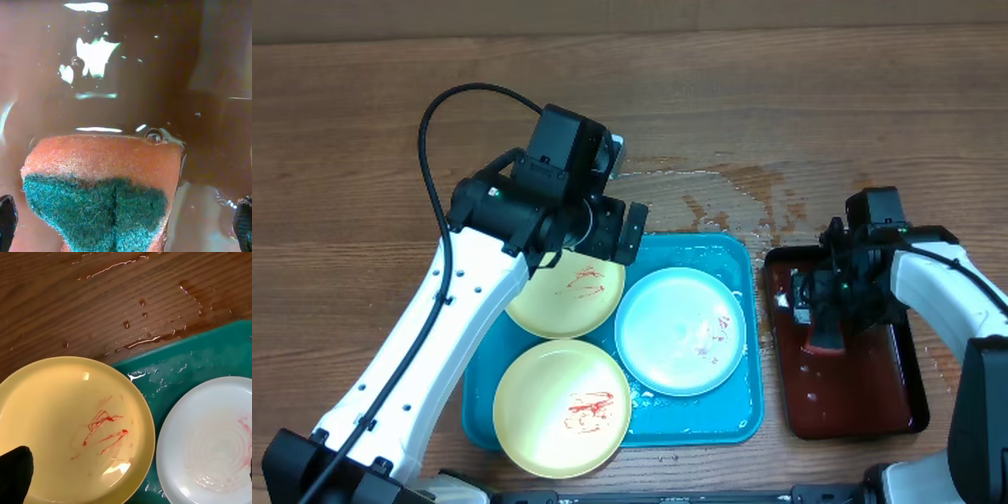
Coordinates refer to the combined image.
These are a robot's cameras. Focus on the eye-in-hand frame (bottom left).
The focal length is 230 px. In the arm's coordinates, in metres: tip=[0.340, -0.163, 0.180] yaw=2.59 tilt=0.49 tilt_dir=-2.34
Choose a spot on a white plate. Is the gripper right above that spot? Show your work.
White plate: pixel (229, 440)
Where the gripper would land: (124, 410)
Offset right in the picture ≈ 0.136 m
Offset up in the picture ≈ -0.041 m
Picture right, in the arm's axes = (cos(yaw), sin(yaw)) = (cos(2.59), sin(2.59)) = (-0.852, 0.524)
Picture up, in the arm's axes = (-sin(yaw), cos(yaw)) = (-0.524, -0.852)
Move = offset right × picture right + offset up × picture up = 0.136 × (-0.852, 0.524) + (-0.041) × (-0.524, -0.852) = (-0.094, 0.106) m
New position = tip + move = (0.340, -0.163) + (-0.094, 0.106) = (0.246, -0.057) m
Distance to move = √((-0.094)² + 0.106²) = 0.142 m
Lined up (within 0.02 m)? 0.142 ≥ 0.02, so no
